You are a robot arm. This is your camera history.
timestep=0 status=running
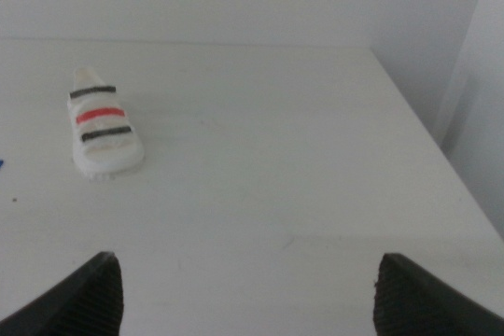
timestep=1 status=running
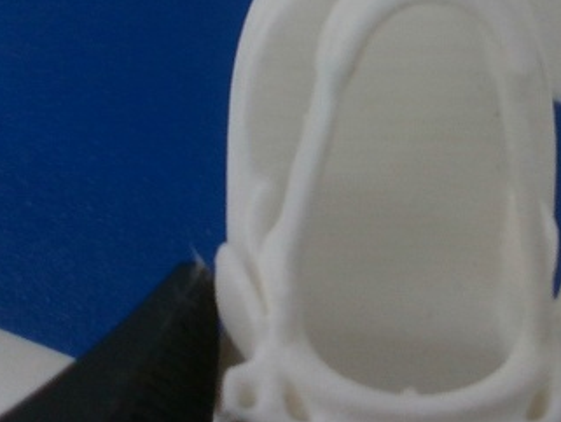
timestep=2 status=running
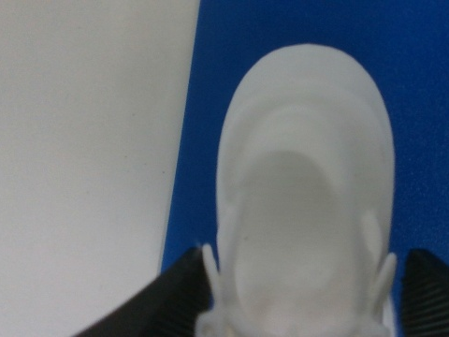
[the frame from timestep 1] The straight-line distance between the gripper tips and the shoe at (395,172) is 2.4cm.
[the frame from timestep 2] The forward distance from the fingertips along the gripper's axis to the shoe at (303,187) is 2.7cm.
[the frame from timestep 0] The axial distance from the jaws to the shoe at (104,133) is 24.1cm.
